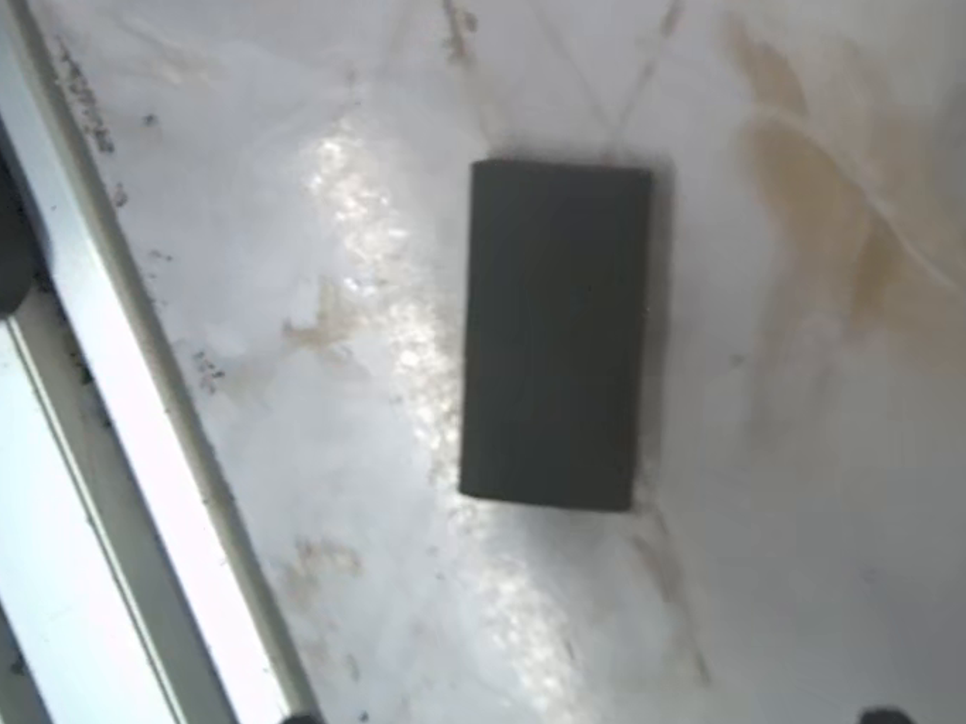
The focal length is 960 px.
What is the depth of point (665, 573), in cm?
14.2
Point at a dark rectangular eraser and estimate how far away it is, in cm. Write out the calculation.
Location: (563, 219)
Edge pixels: (544, 505), (563, 164)
Size in pixels = √((563 - 544)² + (505 - 164)²) = 342 px
True size ≈ 4.4 cm
Depth = focal length × true size / size in pixels = 960 × 4.4 / 342 = 12.4 cm
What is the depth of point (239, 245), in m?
0.142
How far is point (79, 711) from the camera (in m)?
0.152
